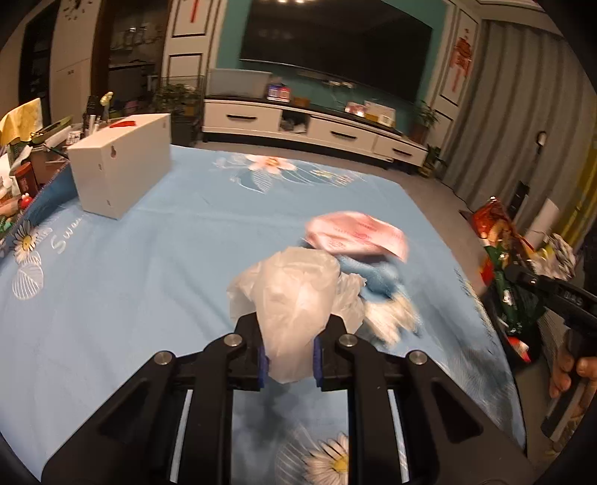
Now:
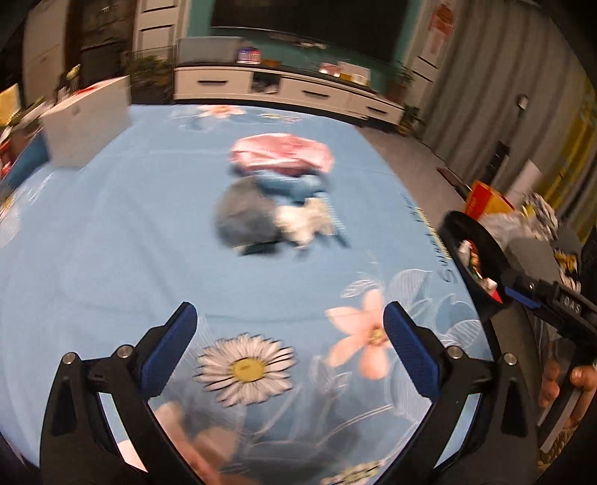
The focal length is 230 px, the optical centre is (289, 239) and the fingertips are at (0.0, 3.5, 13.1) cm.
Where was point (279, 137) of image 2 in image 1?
[356, 218]
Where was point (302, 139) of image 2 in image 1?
[376, 221]
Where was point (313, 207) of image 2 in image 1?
[400, 306]
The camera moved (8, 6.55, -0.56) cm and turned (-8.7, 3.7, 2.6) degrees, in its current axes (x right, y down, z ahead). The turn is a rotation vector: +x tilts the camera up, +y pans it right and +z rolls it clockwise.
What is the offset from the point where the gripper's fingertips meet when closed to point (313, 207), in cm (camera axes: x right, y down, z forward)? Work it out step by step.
In image 1: (400, 306)
Lens distortion: too large to triangulate
Estimated depth ≈ 23.4 cm
Right of the camera = (x - centre x) × depth / focal length = (313 - 289) × 23.4 / 230 = 2.4 cm
Down from the camera = (y - centre y) × depth / focal length = (207 - 239) × 23.4 / 230 = -3.3 cm
Offset = (right, down, depth) - fingertips = (2.4, -3.3, 23.4) - (0.0, 3.5, 13.1) = (2.4, -6.8, 10.3) cm
Between the fingers? no
